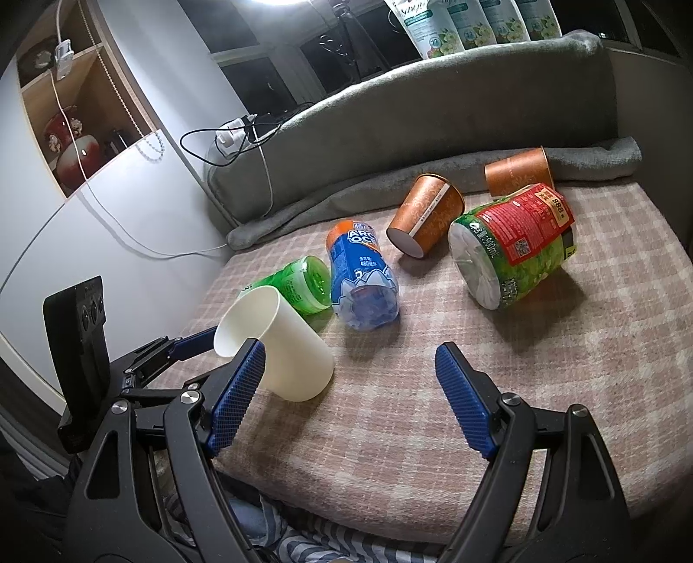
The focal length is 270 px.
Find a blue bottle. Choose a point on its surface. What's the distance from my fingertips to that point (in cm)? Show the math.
Where the fingertips would meet: pixel (350, 347), depth ≈ 12.9 cm
Blue bottle: pixel (364, 284), depth ≈ 22.7 cm
Forward = object depth - fingertip depth = 22.7 - 12.9 = 9.8 cm
Right of the fingertips ≈ 1.3 cm
Down from the fingertips ≈ -2.8 cm
Straight-line distance = sqrt(forward^2 + right^2 + down^2) = sqrt(9.8^2 + 1.3^2 + (-2.8)^2) = 10.3 cm
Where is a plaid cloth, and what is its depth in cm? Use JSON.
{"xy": [376, 456], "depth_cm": 16.8}
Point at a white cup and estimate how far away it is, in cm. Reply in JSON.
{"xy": [299, 366], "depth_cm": 21.0}
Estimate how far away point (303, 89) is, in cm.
99.5
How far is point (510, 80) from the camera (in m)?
0.24
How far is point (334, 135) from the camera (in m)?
0.41
